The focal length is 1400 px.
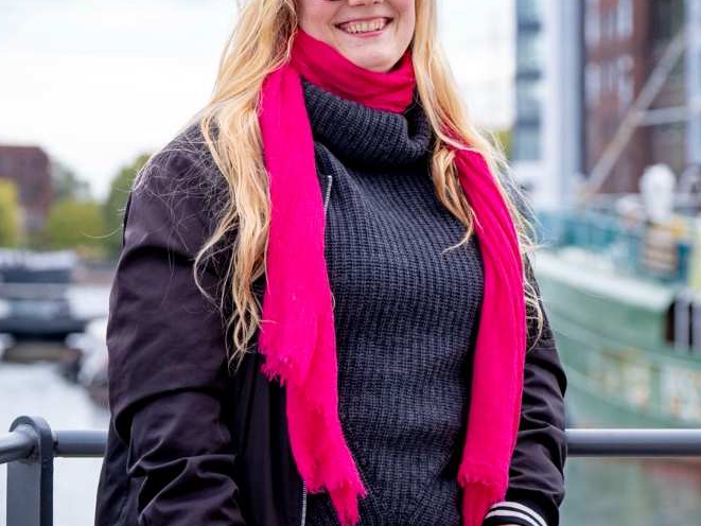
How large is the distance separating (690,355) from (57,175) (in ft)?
188

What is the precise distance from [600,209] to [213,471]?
30.5m

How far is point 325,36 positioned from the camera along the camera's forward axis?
2.02 m

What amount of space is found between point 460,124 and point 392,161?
0.54ft

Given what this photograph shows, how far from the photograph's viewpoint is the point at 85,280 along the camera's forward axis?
57584 mm

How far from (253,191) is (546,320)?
0.56m

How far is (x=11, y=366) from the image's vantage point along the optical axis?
47921 millimetres

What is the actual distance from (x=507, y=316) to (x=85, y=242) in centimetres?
103

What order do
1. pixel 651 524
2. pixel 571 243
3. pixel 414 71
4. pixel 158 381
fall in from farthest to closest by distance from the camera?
1. pixel 571 243
2. pixel 651 524
3. pixel 414 71
4. pixel 158 381

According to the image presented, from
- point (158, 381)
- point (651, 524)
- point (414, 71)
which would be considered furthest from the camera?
point (651, 524)

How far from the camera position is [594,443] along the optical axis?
2.35m

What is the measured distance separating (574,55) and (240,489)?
175 ft

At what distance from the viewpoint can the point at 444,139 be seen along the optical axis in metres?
2.08

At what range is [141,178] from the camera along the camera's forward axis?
1.87 meters

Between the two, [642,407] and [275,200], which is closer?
[275,200]

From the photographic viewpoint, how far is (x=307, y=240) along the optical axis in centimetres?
181

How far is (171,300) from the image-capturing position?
1775 mm

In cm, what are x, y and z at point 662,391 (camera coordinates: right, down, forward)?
(398, 165, 1781)

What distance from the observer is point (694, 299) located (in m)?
17.0

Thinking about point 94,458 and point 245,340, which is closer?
point 245,340

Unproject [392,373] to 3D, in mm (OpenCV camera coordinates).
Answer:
(57, 149, 1884)

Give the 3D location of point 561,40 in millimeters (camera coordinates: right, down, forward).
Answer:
(8133, -8565, 53574)

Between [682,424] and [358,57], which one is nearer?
[358,57]
